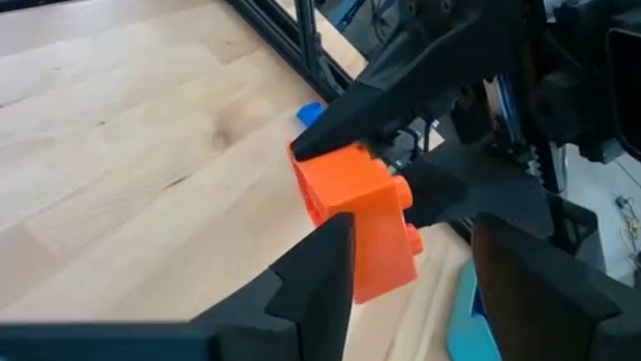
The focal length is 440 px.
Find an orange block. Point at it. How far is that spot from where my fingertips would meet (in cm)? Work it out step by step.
Where the fingertips would meet: at (410, 239), depth ≈ 10.9 cm
Orange block: at (347, 182), depth ≈ 12.3 cm
Forward = object depth − fingertip depth = 12.3 − 10.9 = 1.4 cm
Right of the fingertips ≈ -1.6 cm
Down from the fingertips ≈ -1.4 cm
Total distance = √(forward² + right² + down²) = √(1.4² + (-1.6)² + (-1.4)²) = 2.5 cm
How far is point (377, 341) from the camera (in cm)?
47.9
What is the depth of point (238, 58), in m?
0.60
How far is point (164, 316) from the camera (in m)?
0.36
